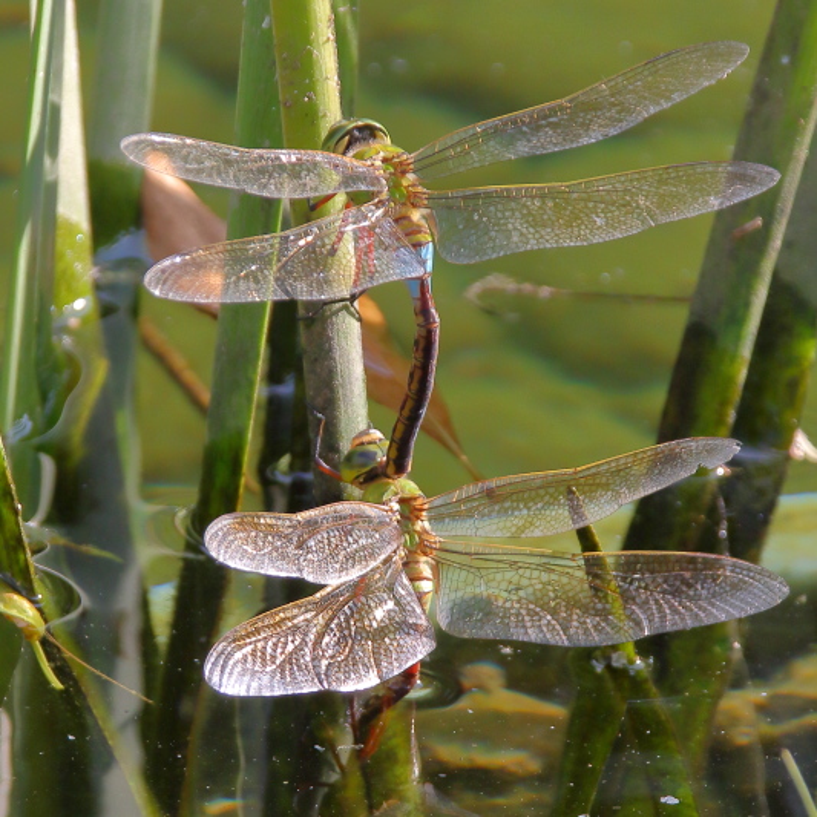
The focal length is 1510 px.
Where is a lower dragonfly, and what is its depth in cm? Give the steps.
Location: (466, 572)
Endpoints: (218, 641), (784, 581)
Span in the image = √((784 − 218)² + (641 − 581)²) = 569 px
Physical span ≈ 9.2 cm
Depth = focal length × physical span ÷ span in the image = 1510 × 9.2 ÷ 569 = 24.4 cm
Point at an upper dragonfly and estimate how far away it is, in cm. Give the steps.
Location: (445, 212)
Endpoints: (146, 276), (771, 170)
Span in the image = √((771 − 146)² + (276 − 170)²) = 634 px
Physical span ≈ 10.4 cm
Depth = focal length × physical span ÷ span in the image = 1510 × 10.4 ÷ 634 = 24.8 cm
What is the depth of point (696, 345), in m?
0.295
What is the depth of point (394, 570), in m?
0.250
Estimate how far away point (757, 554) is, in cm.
30.6
